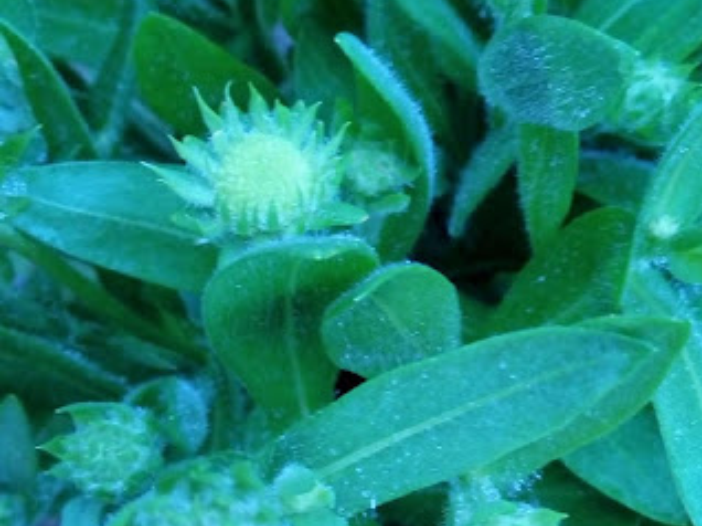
[request] Let me know the depth of the green leaf at 482,407. Give it in centimetres.
[reply] 33.0
[request] What depth does the camera see the spot at pixel 272,330 at? Give it in centimetres.
[reply] 34.9
[request] Depth to the spot at pixel 577,341, please. Give it in centimetres.
[reply] 32.4
[request] Depth of the spot at pixel 643,290 from the viewer? Give it in centimetres.
[reply] 35.9
